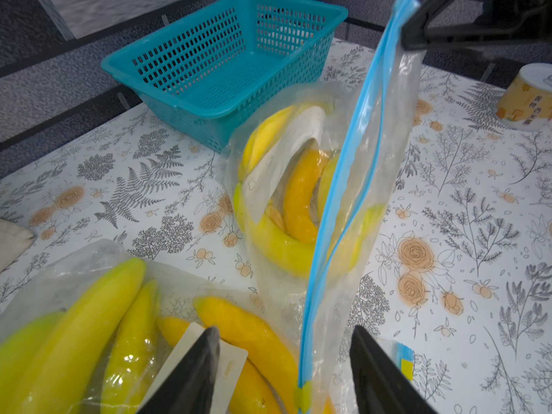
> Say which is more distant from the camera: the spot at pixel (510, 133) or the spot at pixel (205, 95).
The spot at pixel (205, 95).
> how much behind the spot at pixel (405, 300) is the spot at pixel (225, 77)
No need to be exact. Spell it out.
Twenty-seven centimetres.
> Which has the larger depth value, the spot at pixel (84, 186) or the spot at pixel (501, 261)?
The spot at pixel (84, 186).
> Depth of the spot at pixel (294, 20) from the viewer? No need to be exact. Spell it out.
Forty-seven centimetres.
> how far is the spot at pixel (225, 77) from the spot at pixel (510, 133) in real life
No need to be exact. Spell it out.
Fifty-three centimetres.
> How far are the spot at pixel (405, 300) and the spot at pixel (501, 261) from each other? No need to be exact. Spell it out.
Twelve centimetres.
